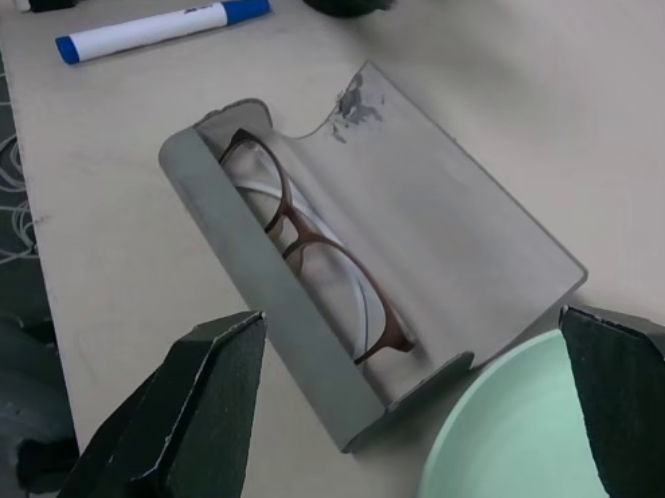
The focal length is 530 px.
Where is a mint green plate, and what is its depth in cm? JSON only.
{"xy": [509, 487], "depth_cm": 18.7}
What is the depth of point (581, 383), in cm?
9.7
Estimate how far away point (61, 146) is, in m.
0.268
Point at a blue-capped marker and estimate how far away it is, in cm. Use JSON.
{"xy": [94, 43], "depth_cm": 30.2}
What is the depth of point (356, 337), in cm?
21.4
